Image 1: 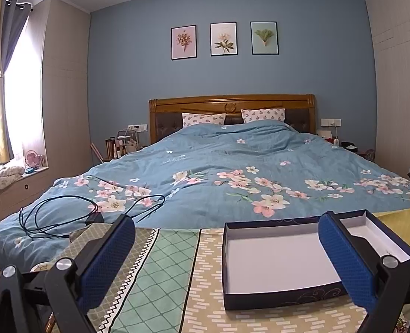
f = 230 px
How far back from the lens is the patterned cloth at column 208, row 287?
The patterned cloth at column 208, row 287 sits about 29.3 centimeters away.
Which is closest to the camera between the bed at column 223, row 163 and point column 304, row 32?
The closer one is the bed at column 223, row 163.
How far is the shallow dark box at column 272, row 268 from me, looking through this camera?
It's roughly 31.6 centimeters from the lens.
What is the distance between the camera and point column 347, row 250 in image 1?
It's roughly 7.3 centimeters from the lens.
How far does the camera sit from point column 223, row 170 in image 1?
About 98.8 centimeters from the camera.
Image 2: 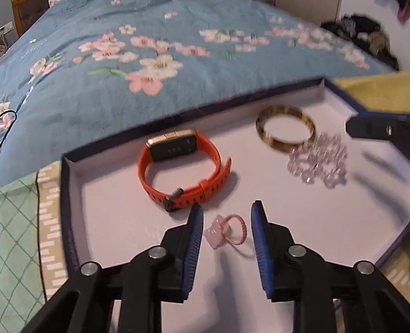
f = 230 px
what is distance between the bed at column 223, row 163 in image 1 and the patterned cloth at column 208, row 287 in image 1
approx 81.4 centimeters
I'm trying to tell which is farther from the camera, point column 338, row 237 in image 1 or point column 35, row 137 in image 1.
Point column 35, row 137 in image 1 is further.
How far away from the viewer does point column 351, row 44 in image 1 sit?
Close to 196.2 centimeters.
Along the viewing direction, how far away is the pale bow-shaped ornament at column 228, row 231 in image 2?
Depth: 15.5 centimeters.
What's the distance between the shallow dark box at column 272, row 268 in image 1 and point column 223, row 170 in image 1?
They're about 68.7 centimeters apart.
